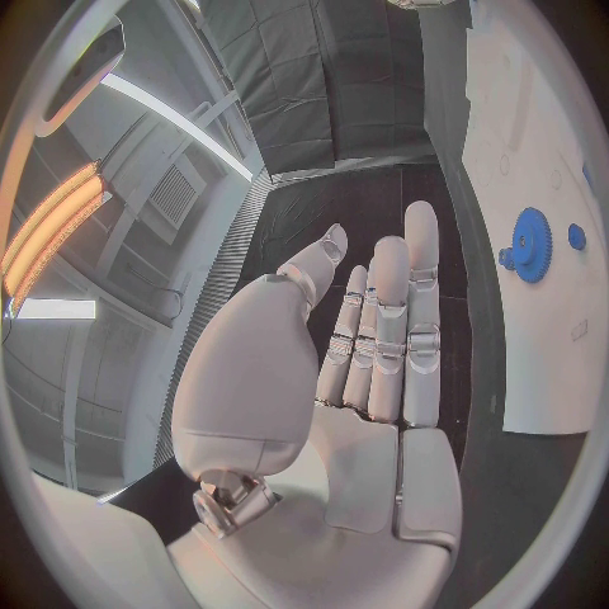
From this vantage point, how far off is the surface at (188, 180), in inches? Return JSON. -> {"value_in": 60.4}
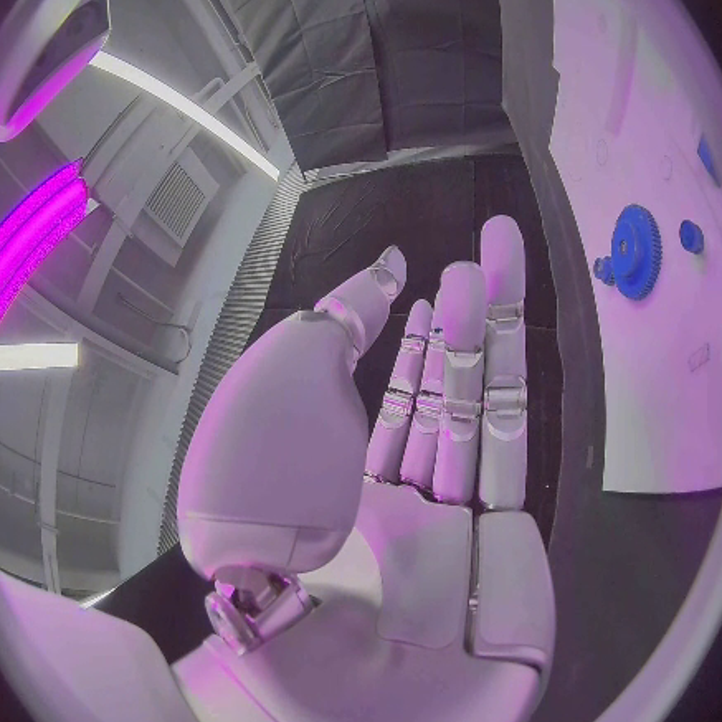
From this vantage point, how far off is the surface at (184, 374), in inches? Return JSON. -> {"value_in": 48.8}
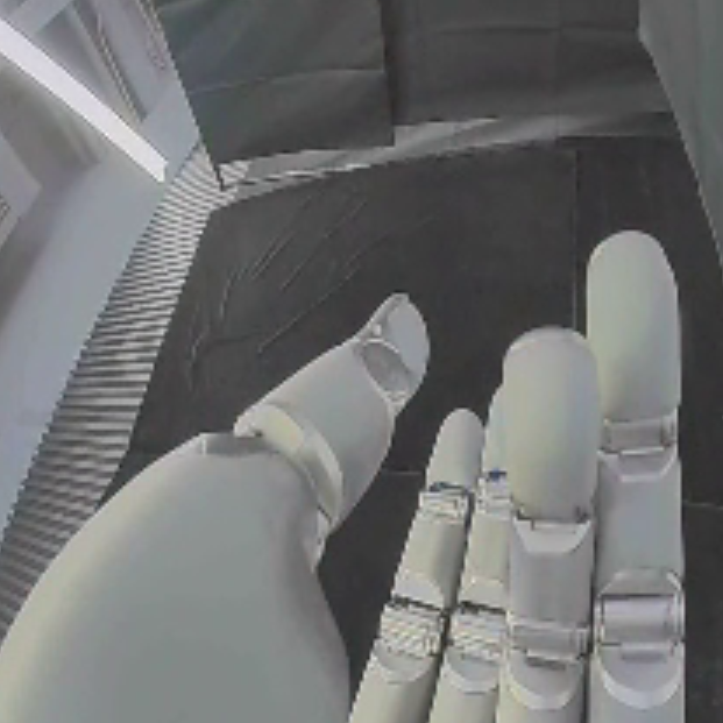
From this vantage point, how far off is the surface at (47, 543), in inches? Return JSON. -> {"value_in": 40.3}
